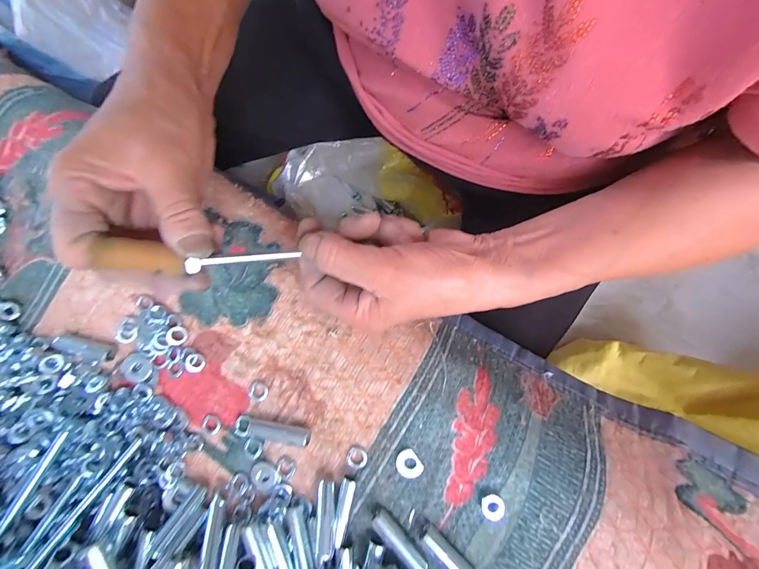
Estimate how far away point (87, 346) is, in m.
0.259
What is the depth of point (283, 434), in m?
0.240
